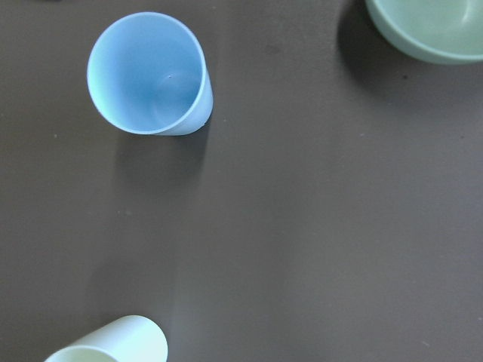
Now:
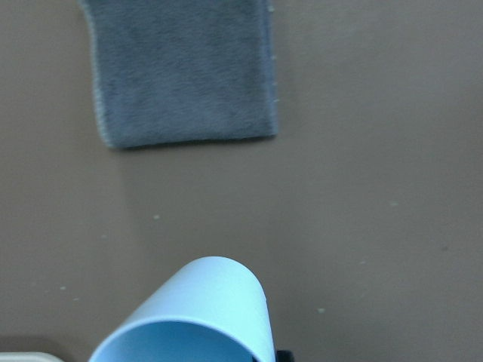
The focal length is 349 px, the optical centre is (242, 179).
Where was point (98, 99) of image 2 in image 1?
out of view
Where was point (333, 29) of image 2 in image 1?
out of view
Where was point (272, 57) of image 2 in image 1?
out of view
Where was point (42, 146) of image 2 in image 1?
out of view
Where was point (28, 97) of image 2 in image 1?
out of view
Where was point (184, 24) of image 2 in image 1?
out of view
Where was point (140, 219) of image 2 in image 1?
out of view
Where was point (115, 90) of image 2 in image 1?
out of view
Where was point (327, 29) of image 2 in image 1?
out of view
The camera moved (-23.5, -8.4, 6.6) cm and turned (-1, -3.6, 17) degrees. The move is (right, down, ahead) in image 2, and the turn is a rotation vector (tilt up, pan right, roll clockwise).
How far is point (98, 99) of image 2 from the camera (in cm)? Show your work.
In image 1: out of view, so can't triangulate
Estimated depth: about 26.2 cm
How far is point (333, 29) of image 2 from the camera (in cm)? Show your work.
In image 1: out of view, so can't triangulate
Estimated depth: about 23.5 cm
